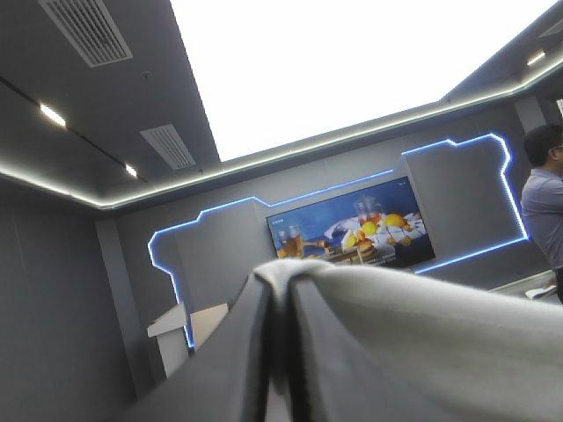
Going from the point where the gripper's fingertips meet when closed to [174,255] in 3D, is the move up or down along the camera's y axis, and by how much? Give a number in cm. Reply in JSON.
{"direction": "down", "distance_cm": 80.7}

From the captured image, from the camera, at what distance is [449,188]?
6.006 meters

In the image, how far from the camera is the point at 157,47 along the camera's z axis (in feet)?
8.223

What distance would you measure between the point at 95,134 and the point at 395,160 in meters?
3.993

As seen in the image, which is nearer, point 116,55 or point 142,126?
point 116,55

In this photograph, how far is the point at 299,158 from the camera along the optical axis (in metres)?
5.601

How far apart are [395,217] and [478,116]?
2185mm

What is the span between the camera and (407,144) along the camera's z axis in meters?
6.146

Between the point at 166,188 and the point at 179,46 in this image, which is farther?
the point at 166,188

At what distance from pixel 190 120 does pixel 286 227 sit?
2.180 meters

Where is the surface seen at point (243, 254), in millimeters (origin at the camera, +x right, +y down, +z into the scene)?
(-427, 803, 5346)

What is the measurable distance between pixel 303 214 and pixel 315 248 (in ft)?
1.478

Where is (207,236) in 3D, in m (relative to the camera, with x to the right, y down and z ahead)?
(-0.893, 0.590, 5.485)

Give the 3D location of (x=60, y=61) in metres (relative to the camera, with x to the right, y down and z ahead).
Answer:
(-1.175, -0.695, 2.374)

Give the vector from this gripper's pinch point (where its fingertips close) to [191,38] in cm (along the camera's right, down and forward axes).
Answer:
(-50.5, -91.3, 242.4)

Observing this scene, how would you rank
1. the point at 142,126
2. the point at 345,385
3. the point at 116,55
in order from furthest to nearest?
the point at 142,126 > the point at 116,55 > the point at 345,385

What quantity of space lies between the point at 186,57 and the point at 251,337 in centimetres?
281.6

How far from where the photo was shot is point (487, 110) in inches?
257.48

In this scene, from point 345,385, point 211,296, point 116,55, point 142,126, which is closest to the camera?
point 345,385

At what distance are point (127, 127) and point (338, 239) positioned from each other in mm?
3010

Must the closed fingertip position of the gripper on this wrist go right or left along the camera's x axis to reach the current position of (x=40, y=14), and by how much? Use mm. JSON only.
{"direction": "left", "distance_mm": 1070}

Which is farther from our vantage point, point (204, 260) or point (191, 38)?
point (204, 260)

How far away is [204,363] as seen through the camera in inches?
2.92

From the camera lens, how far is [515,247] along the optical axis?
5737mm

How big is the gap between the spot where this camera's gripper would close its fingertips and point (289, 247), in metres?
5.251

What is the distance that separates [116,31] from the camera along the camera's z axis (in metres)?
2.202

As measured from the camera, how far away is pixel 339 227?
554.1 cm
